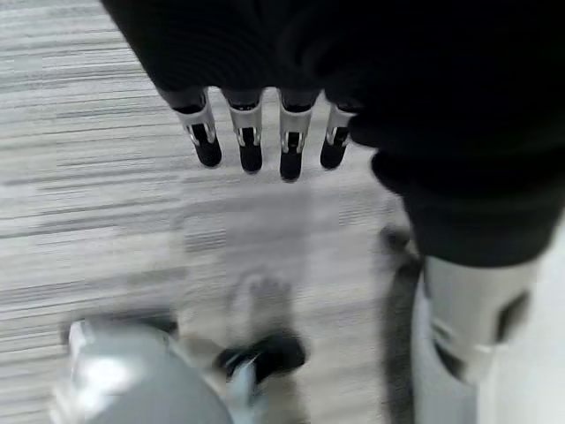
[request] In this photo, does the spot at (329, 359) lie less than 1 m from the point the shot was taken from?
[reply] Yes.
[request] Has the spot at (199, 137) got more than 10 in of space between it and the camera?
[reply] No.
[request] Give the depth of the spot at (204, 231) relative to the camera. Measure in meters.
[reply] Approx. 0.561 m.
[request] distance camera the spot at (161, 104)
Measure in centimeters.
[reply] Approx. 57.4 cm.
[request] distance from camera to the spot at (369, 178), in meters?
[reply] Approx. 0.620 m.
